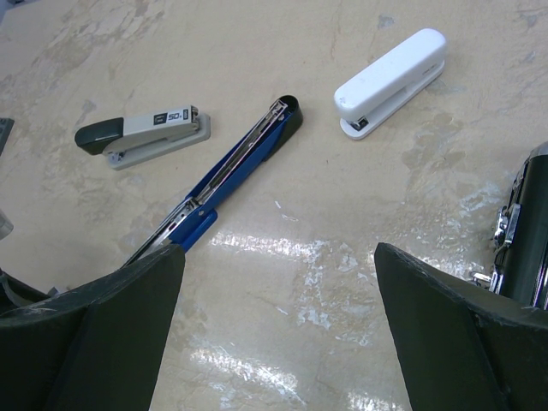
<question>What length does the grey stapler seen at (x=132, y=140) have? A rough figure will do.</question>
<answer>approx. 0.15m</answer>
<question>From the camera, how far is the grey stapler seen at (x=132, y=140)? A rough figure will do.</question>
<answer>approx. 0.38m</answer>
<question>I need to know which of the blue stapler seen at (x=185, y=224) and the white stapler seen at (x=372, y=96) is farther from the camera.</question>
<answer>the blue stapler</answer>
